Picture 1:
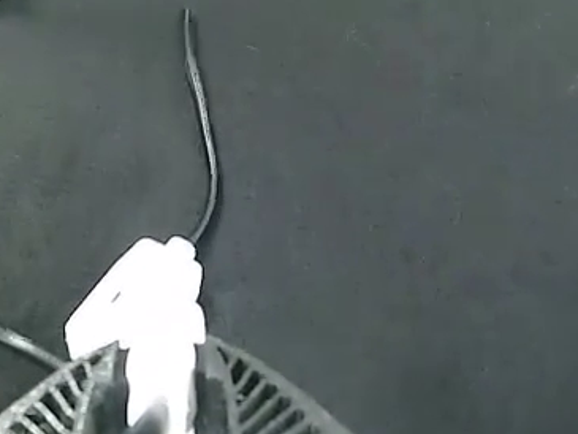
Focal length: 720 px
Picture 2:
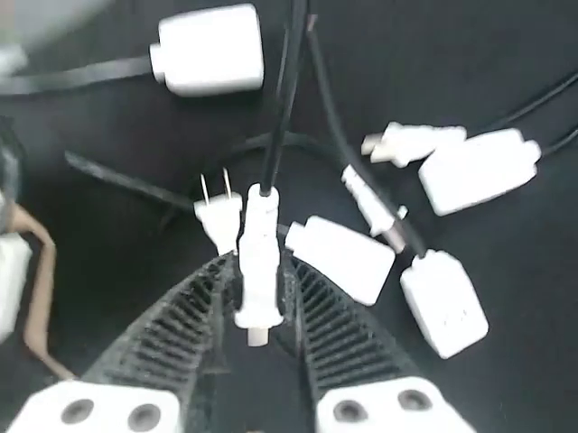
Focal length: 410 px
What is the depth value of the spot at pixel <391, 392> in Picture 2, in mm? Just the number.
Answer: 78
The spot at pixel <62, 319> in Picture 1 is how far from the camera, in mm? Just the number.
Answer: 253
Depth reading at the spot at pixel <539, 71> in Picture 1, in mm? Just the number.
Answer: 340
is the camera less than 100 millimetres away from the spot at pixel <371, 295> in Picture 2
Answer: No.
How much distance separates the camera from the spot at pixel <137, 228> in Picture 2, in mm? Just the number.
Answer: 231
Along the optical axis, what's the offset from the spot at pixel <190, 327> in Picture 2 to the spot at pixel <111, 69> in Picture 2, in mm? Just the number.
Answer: 127
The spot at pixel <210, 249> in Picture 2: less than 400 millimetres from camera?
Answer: Yes.
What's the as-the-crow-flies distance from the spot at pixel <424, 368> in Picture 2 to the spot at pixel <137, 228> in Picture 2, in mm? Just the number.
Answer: 183
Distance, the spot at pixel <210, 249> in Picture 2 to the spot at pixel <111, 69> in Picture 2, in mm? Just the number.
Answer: 112
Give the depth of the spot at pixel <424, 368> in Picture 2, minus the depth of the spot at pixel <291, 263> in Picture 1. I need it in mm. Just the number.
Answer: -40
